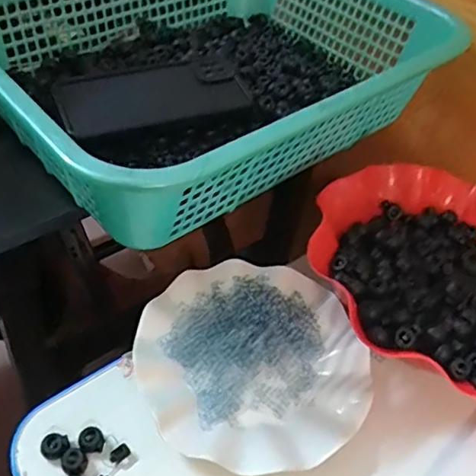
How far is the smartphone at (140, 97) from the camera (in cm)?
48.6
